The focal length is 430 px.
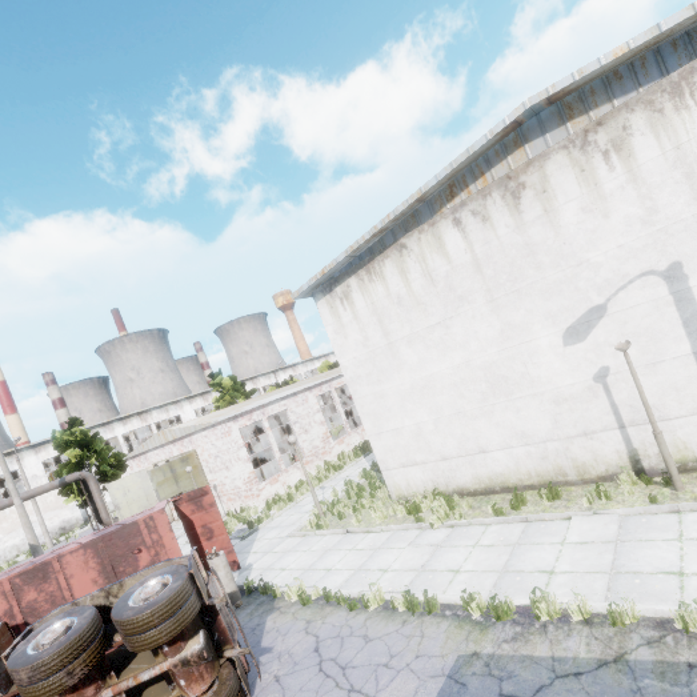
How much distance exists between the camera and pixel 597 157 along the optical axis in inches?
375

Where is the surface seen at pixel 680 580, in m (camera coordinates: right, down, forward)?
(5.15, 3.61, 6.44)

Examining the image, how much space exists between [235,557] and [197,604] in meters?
7.52

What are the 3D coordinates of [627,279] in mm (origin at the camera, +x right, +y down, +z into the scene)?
(6173, -1511, 9559)

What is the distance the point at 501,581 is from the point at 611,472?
4442 mm

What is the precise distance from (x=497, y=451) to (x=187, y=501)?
33.4 feet

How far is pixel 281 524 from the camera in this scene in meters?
17.5

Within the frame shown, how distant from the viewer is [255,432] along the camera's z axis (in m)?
37.7

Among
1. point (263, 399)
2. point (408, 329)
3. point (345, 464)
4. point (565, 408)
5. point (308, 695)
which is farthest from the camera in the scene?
point (263, 399)

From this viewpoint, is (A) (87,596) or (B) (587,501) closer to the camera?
(A) (87,596)

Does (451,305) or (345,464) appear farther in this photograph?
(345,464)

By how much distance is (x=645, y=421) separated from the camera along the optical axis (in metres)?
9.79

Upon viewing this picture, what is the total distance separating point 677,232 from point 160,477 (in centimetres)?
2331

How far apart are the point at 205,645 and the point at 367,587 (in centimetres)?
403

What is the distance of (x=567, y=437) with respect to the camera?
10861 mm

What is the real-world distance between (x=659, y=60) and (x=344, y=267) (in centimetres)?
873

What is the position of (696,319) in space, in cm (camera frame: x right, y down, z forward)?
(726, -59, 896)

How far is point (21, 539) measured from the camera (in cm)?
4001

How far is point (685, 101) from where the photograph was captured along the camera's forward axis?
336 inches

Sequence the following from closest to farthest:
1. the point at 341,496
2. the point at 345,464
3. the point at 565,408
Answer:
the point at 565,408, the point at 341,496, the point at 345,464

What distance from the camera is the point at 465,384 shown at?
12248 millimetres

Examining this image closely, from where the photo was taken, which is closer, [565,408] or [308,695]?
[308,695]

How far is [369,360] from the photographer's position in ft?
46.2
